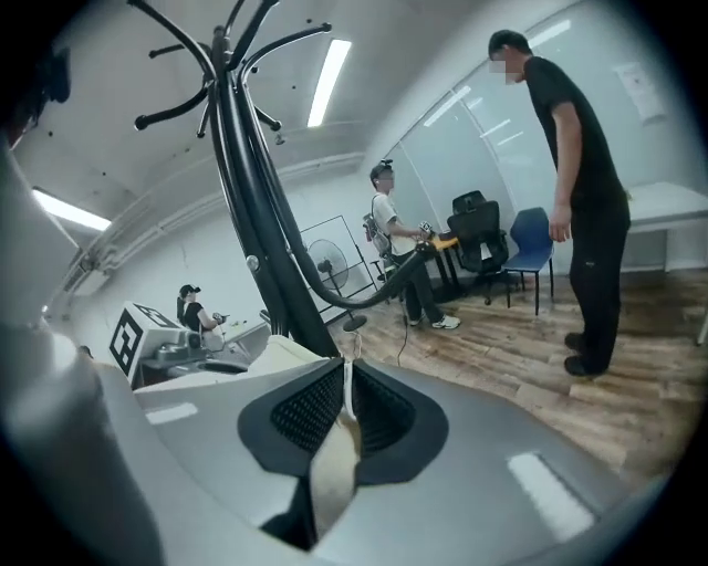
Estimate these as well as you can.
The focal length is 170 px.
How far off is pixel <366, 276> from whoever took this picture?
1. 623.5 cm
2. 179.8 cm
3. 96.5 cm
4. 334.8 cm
4. 334.8 cm
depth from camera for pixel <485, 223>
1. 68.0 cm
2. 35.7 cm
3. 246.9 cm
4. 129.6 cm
4. 129.6 cm
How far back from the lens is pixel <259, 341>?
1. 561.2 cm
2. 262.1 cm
2. 262.1 cm
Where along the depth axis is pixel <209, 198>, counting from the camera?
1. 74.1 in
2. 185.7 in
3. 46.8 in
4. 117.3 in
1. 74.1 in
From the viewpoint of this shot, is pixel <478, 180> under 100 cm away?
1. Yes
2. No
2. No
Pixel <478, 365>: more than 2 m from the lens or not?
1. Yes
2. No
2. No
